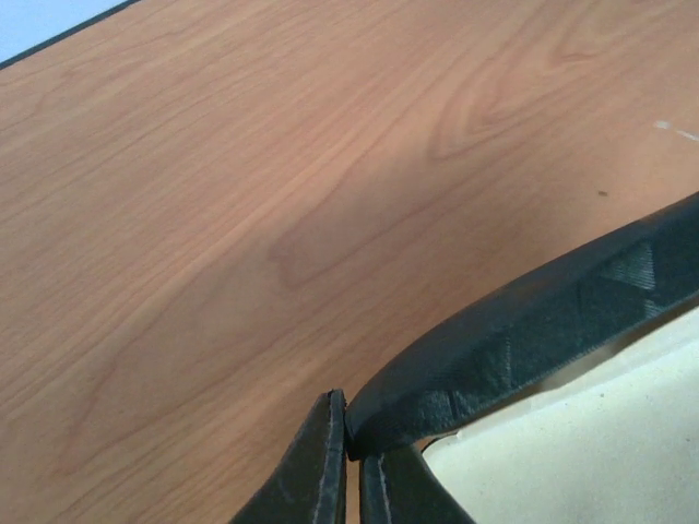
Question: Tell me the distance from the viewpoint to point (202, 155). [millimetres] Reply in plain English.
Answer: Relative to the camera, point (202, 155) sits at a depth of 209 millimetres.

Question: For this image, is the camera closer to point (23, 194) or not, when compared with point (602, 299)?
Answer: nope

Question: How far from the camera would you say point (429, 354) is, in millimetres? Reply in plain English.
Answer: The range from the camera to point (429, 354) is 70 millimetres.

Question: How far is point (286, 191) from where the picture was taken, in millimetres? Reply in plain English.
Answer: Judging by eye, point (286, 191) is 199 millimetres from the camera.

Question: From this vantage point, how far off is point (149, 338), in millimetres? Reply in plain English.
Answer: Measured from the camera, point (149, 338) is 172 millimetres away.

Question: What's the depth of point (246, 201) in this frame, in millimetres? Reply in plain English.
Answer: The distance from the camera to point (246, 201) comes out to 197 millimetres.

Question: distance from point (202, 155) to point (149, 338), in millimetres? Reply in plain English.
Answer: The actual distance between point (202, 155) and point (149, 338) is close to 92 millimetres.

